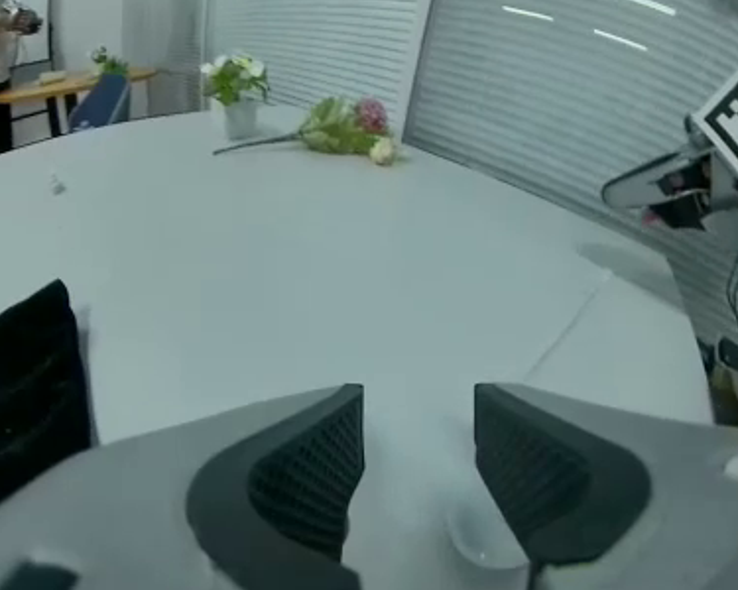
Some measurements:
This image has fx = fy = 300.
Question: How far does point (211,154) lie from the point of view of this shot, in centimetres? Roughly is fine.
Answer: 42 cm

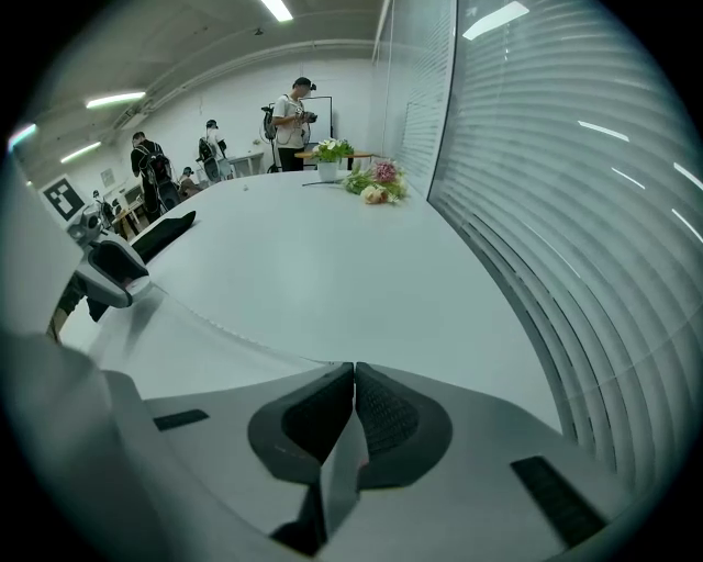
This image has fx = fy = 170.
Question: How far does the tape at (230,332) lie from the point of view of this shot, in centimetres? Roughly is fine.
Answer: 13 cm

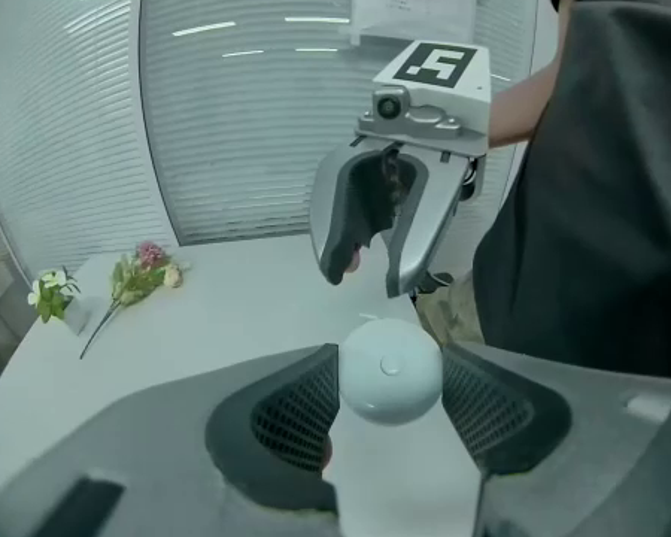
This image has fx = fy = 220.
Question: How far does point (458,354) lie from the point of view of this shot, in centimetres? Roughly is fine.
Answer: 8 cm

